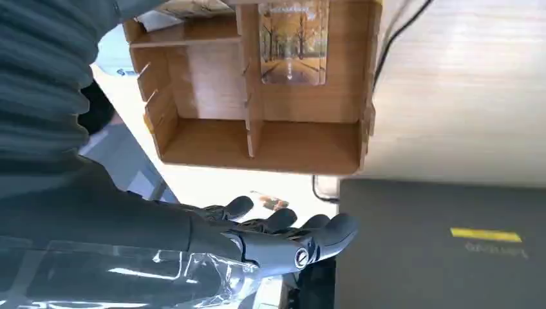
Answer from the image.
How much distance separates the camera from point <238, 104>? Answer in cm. That's 29.6 centimetres.
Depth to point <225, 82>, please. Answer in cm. Close to 28.2 centimetres.
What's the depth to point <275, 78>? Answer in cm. Estimated at 26.8 centimetres.
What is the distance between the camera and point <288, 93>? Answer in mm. About 276 millimetres.
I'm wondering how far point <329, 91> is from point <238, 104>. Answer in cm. Close to 9.5 centimetres.
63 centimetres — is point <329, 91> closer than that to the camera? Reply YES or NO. YES
